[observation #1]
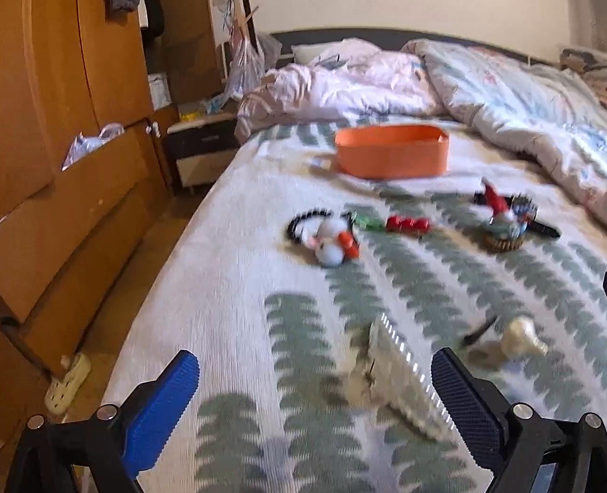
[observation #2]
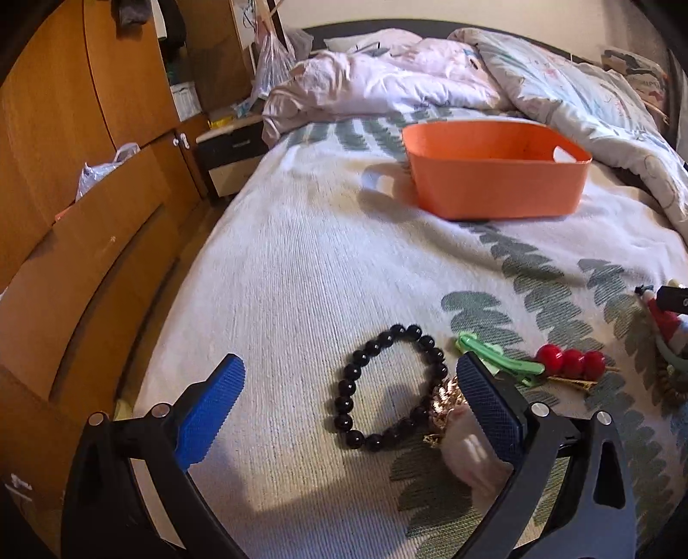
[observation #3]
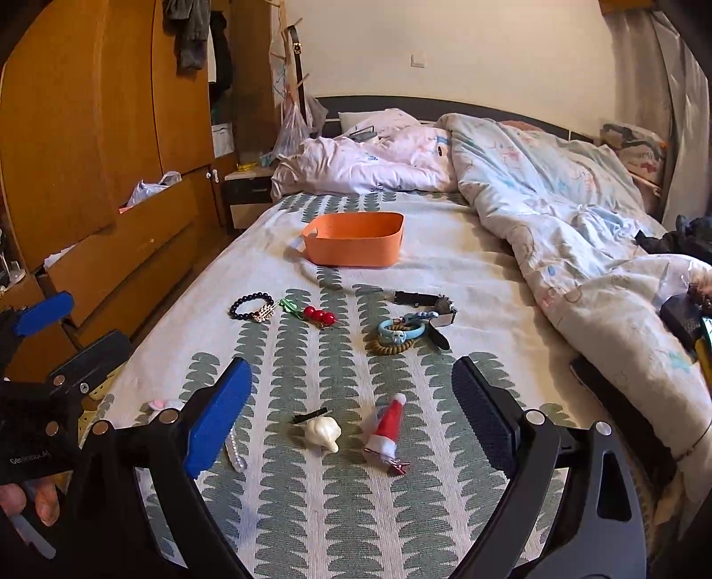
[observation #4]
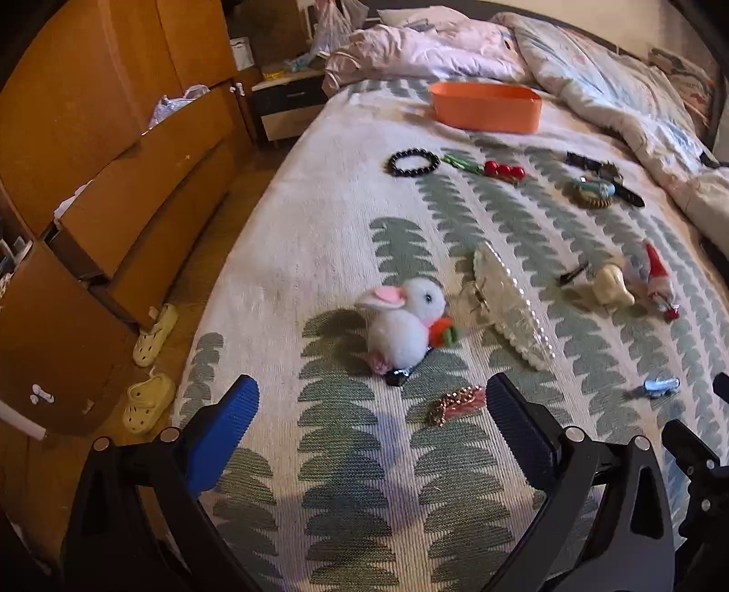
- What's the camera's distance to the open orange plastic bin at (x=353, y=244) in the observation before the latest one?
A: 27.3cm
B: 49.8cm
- B
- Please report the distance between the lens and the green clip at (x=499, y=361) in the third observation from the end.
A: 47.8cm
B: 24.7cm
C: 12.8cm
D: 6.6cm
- C
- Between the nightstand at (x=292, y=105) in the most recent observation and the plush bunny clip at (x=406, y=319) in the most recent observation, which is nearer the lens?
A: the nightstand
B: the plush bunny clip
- B
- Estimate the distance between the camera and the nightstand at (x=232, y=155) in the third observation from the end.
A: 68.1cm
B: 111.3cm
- B
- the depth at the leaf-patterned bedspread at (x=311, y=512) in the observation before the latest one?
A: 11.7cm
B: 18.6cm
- B
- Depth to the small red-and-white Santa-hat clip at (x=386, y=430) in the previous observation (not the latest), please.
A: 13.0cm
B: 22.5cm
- B
